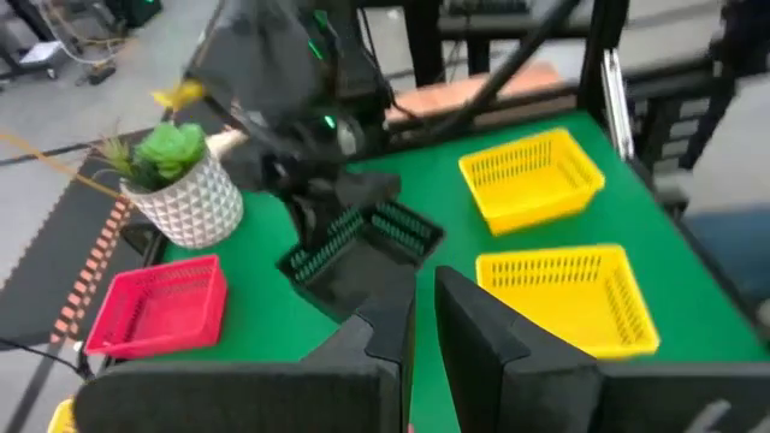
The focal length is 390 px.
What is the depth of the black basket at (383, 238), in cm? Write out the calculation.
Physical size: about 14.6 cm
Opposite edges: (302, 294), (416, 215)
Apparent size = sqrt((416 - 302)^2 + (294 - 215)^2) = 139 px
Depth = focal length * physical size / apparent size = 390 * 14.6 / 139 = 41.0 cm
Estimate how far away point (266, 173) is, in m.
0.300
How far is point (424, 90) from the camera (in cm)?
76.7
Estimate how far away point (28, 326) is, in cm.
165.3
